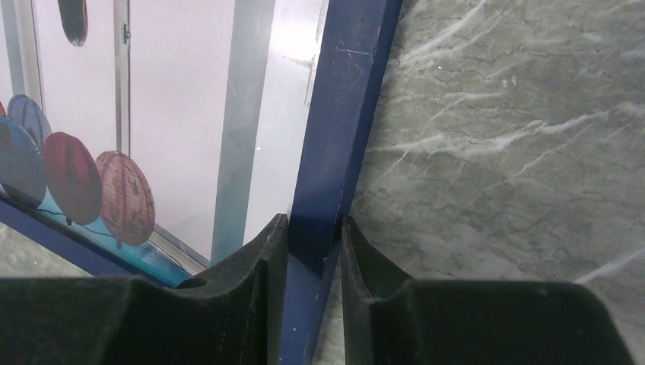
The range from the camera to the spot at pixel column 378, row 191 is 5.7 in.
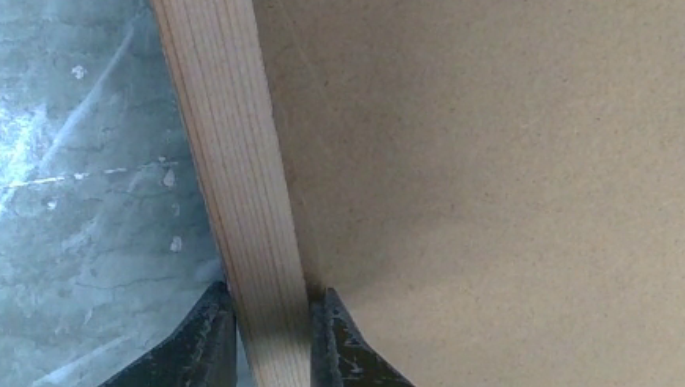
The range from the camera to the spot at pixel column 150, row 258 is 5.7 in.
